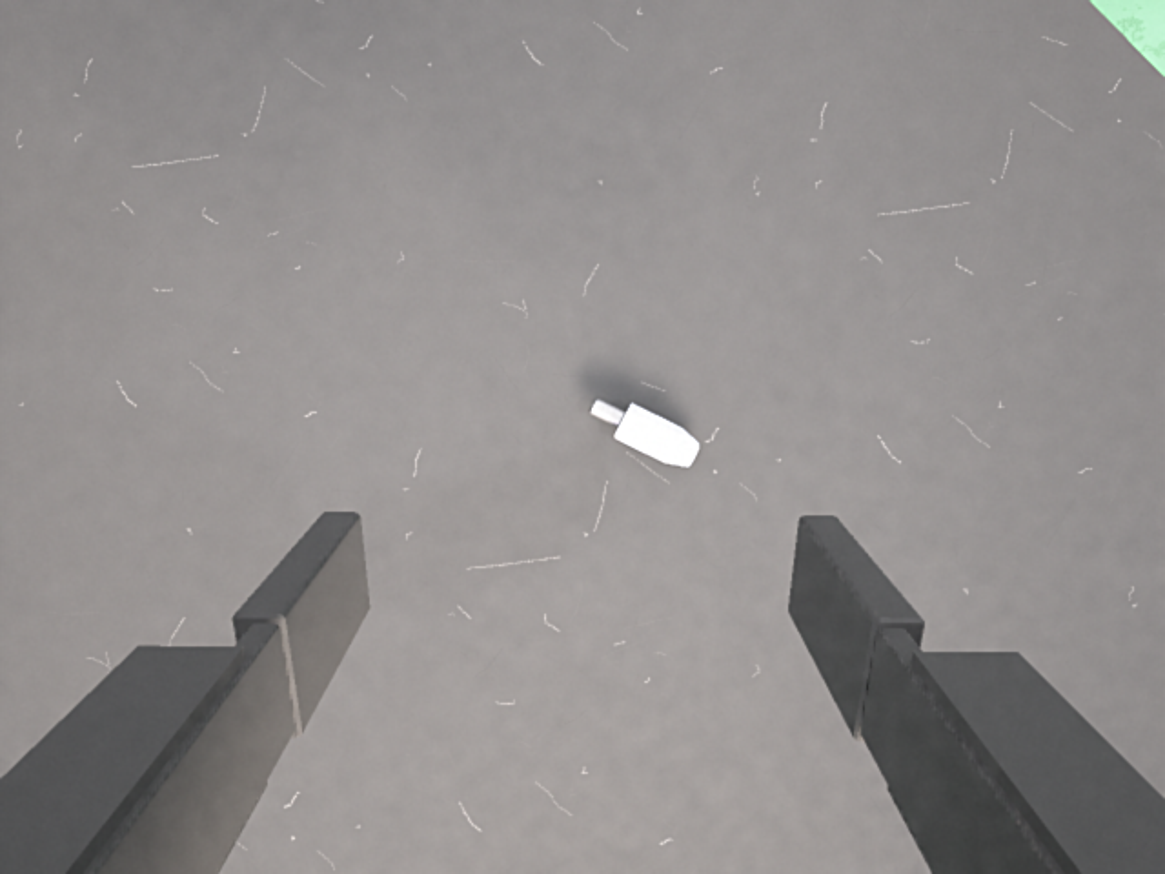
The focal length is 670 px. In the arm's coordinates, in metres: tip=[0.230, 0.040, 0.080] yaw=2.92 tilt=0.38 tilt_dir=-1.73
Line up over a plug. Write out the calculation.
Plug: pixel (648, 432)
Where the gripper would land: (585, 533)
Offset right in the picture ≈ 0.019 m
Offset up in the picture ≈ 0.032 m
Picture right, in the arm's axes = (cos(yaw), sin(yaw)) = (cos(2.92), sin(2.92)) = (-0.976, 0.220)
Picture up, in the arm's axes = (-sin(yaw), cos(yaw)) = (-0.220, -0.976)
Move = offset right * picture right + offset up * picture up = 0.019 * (-0.976, 0.220) + 0.032 * (-0.220, -0.976) = (-0.026, -0.027) m
New position = tip + move = (0.230, 0.040) + (-0.026, -0.027) = (0.204, 0.013) m
Distance to move = sqrt((-0.026)^2 + (-0.027)^2) = 0.037 m
Lined up to begin with (within 0.02 m)? 0.037 >= 0.02, so no
